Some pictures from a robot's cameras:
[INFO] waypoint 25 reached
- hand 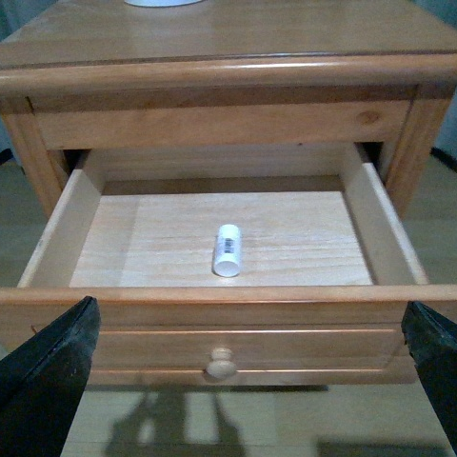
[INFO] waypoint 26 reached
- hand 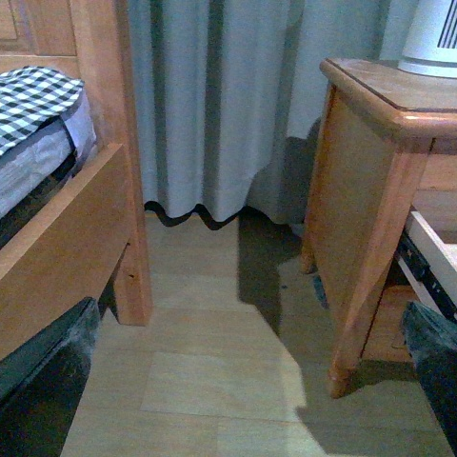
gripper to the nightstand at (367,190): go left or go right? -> The answer is right.
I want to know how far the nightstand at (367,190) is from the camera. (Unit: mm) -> About 488 millimetres.
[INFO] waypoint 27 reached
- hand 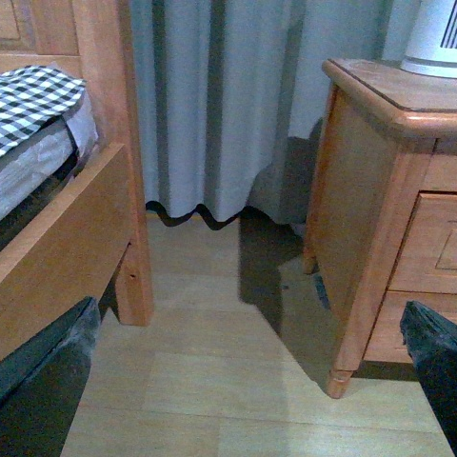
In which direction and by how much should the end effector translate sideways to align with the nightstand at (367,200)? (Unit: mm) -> Maybe 188 millimetres to the right.
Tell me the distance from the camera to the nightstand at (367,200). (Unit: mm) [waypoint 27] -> Roughly 485 millimetres.
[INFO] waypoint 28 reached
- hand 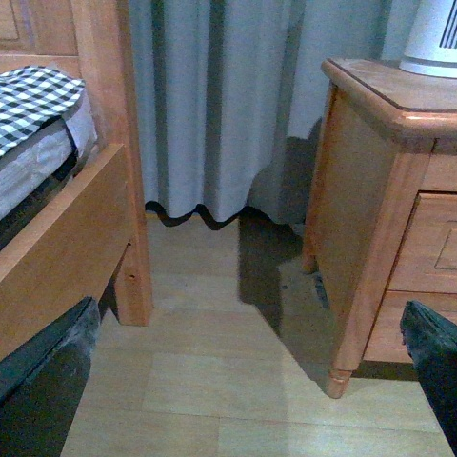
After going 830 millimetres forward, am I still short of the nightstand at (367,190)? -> No.
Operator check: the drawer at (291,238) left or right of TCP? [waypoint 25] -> Right, judging by the image.
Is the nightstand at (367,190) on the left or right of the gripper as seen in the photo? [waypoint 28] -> Right, no doubt.
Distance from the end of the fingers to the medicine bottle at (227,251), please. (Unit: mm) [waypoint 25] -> 294 millimetres, roughly.
